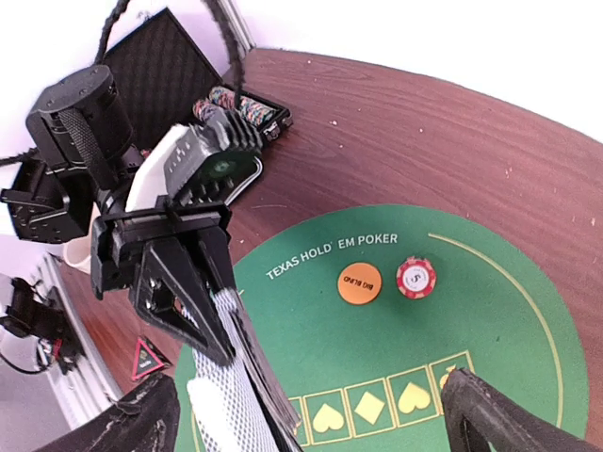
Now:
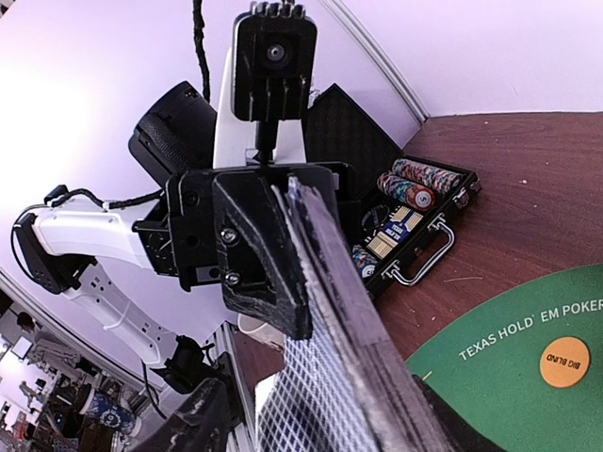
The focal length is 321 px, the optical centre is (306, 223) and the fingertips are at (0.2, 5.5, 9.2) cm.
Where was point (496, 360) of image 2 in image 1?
[299, 279]
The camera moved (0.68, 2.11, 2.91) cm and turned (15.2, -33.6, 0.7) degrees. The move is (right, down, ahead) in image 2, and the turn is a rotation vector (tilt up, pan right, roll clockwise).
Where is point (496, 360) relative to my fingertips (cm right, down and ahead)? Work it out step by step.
Match in image 1: (299, 279)
Lens distortion: too large to triangulate
Estimated depth ≈ 26.1 cm
Right of the camera ≈ 18.9 cm
Down from the camera ≈ 13.6 cm
Offset = (right, down, depth) - fingertips = (18.9, 13.6, 26.1) - (0.2, 5.5, 9.2) = (18.7, 8.1, 16.9) cm
Is that point where the fingertips would close? no
